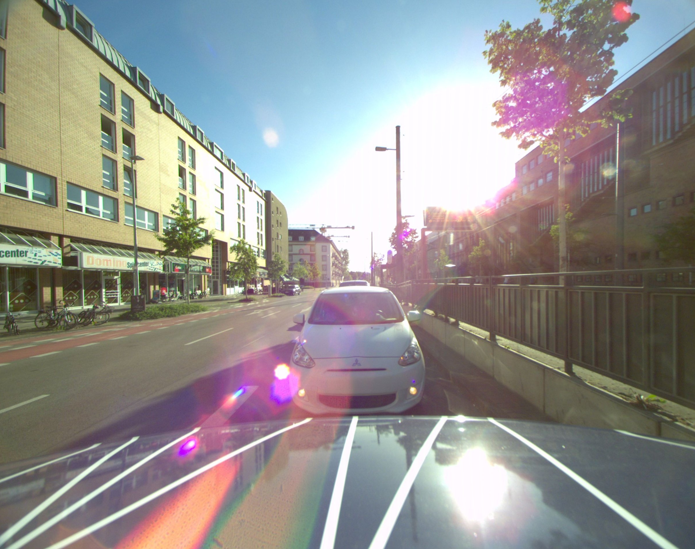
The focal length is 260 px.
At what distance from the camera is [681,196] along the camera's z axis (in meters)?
21.2

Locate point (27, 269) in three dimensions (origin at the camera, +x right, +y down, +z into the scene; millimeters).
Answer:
(-17861, -222, 15352)

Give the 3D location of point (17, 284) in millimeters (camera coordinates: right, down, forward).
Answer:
(-19430, 626, 16162)

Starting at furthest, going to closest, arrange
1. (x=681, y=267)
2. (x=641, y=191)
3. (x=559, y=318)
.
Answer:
(x=641, y=191) > (x=681, y=267) > (x=559, y=318)

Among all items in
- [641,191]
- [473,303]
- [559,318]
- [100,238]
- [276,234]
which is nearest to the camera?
[559,318]

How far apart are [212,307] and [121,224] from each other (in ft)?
28.4

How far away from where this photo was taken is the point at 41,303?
1576cm

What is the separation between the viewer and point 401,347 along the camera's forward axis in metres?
3.12

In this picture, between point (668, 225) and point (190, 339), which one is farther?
point (668, 225)

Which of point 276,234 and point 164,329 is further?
point 276,234

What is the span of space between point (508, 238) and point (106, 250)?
5186 cm

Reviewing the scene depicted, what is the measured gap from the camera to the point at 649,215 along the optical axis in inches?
926

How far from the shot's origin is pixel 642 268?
946 inches

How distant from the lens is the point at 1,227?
13.7m

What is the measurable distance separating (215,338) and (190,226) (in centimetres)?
1262

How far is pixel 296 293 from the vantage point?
4109 centimetres

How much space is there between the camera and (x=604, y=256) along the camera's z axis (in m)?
27.9

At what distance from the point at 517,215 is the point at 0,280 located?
58.4 metres

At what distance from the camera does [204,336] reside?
900 cm

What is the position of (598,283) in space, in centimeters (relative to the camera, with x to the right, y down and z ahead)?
(2818, 101, 2854)

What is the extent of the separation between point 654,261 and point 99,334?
130 feet

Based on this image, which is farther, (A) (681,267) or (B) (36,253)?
(A) (681,267)

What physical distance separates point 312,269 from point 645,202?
200ft
